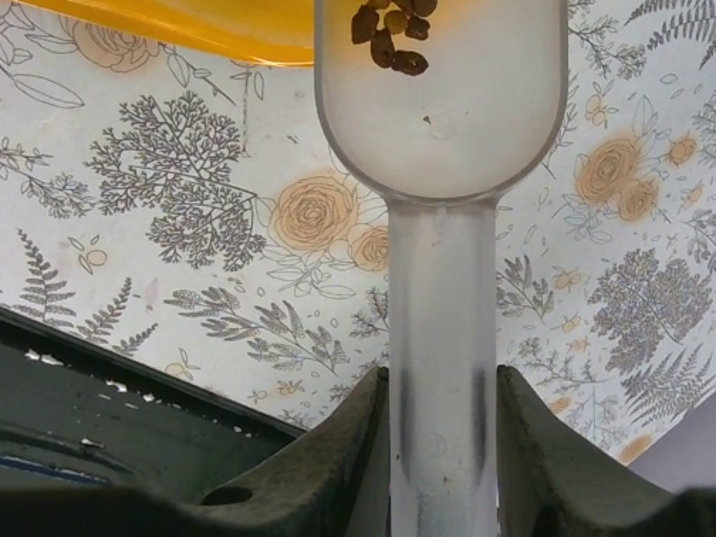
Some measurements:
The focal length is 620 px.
How far does the camera sit from the spot at pixel (651, 183)? Give it in mm. Answer in a sentence.
I'd say 359 mm.
Figure out whether the spot at pixel (691, 290) or the spot at pixel (503, 148) is nearer the camera. Answer in a sentence.
The spot at pixel (503, 148) is nearer the lens.
From the camera, how far is the spot at pixel (564, 74)? Give it in mm. Tell me briefly.
Maybe 116 mm.
depth from camera for the spot at pixel (23, 195)
Give it in mm. Tell me briefly.
Around 242 mm.
Could you figure out which of the spot at pixel (216, 209) and the spot at pixel (40, 151) is farther away? Answer in a sentence.
My answer is the spot at pixel (216, 209).
distance from the spot at pixel (23, 195) to the spot at pixel (503, 148)? Give it in mm. Tell me briefly.
Just about 194 mm.
